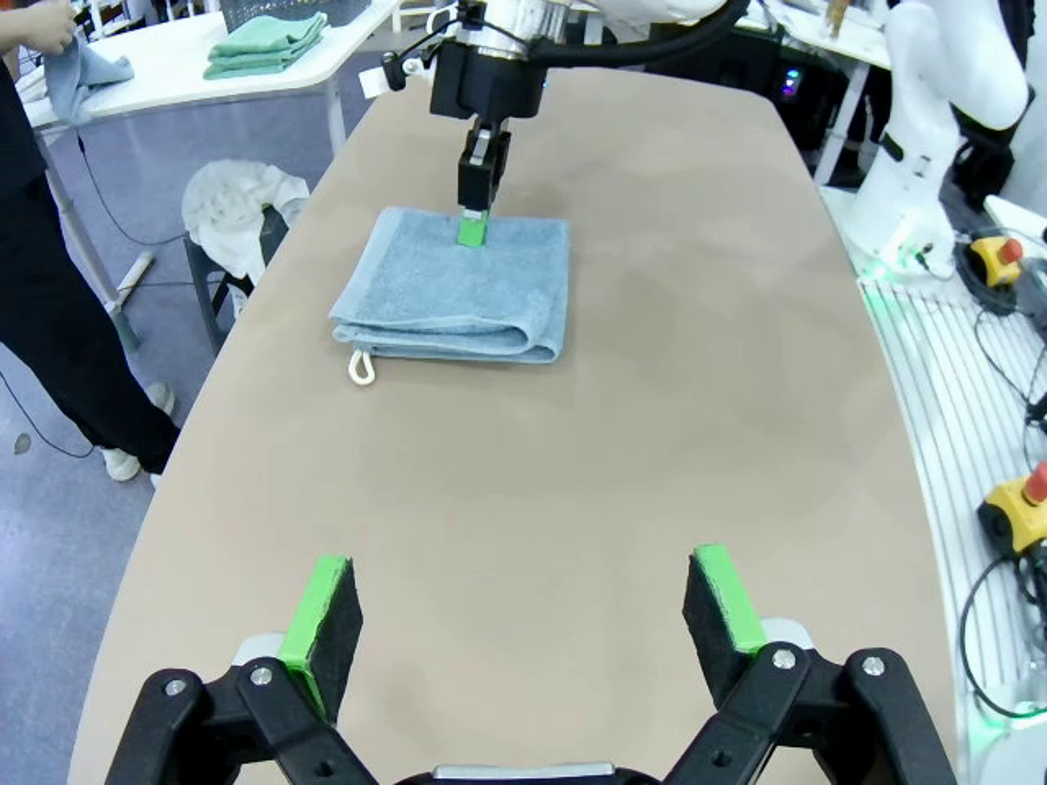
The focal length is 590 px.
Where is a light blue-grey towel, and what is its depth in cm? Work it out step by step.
Position in the image: (427, 295)
Edge pixels: (351, 279), (566, 292)
Span in pixels = √((566 − 351)² + (292 − 279)²) = 215 px
True span ≈ 19.1 cm
Depth = focal length × true span ÷ span in pixels = 590 × 19.1 ÷ 215 = 52.4 cm
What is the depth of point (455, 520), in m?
0.388
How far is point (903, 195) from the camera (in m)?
0.709
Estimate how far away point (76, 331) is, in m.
0.884
